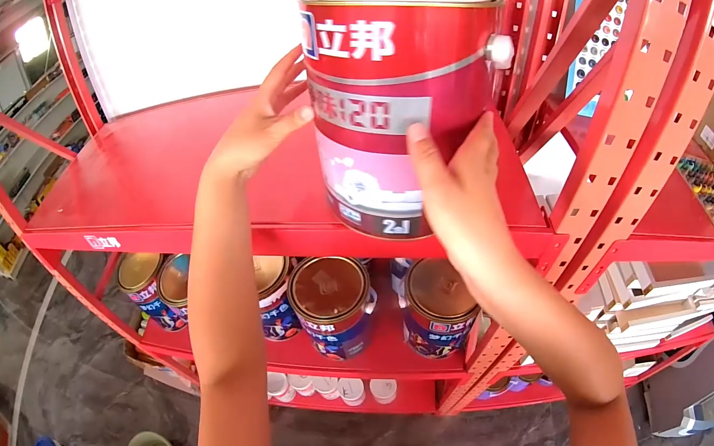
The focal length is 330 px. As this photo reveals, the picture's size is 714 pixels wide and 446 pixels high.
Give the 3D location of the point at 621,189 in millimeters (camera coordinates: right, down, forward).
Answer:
(278, -42, 267)

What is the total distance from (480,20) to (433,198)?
0.500ft

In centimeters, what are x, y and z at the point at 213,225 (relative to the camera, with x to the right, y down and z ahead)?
(-14.0, 0.1, 29.8)

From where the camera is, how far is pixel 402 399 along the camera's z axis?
1285mm

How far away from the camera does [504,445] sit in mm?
1186

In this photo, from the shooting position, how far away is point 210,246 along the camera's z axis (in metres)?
0.29

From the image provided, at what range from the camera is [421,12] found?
21.1 cm

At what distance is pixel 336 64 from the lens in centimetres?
24.9

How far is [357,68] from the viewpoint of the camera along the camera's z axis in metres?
0.25

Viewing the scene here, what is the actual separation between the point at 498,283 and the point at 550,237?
189 mm

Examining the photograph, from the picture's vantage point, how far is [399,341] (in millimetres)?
823

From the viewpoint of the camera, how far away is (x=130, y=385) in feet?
4.93

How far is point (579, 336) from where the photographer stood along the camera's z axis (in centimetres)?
21.3

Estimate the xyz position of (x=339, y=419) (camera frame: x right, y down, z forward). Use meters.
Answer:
(-0.101, 0.891, 1.317)
